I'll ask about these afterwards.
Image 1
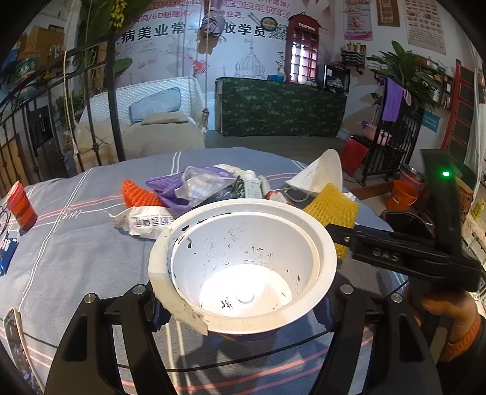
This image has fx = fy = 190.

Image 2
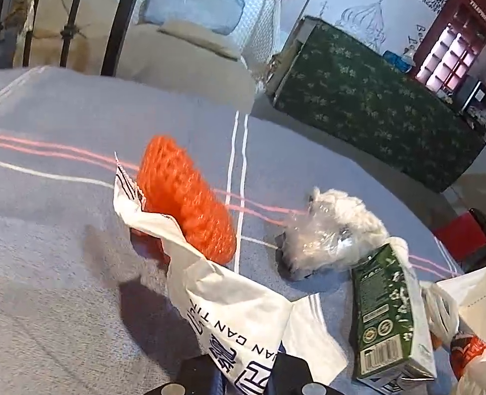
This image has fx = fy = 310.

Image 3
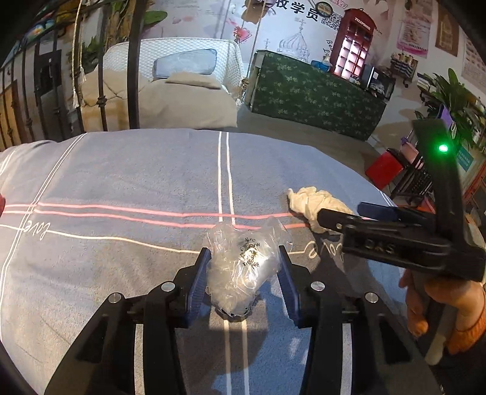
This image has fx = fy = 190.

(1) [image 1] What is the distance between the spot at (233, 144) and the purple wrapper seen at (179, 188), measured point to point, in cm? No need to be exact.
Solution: 183
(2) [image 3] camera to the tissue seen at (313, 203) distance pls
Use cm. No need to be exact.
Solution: 19
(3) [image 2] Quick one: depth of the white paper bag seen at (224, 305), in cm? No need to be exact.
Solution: 10
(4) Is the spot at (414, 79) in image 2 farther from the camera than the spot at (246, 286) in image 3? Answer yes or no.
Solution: Yes.
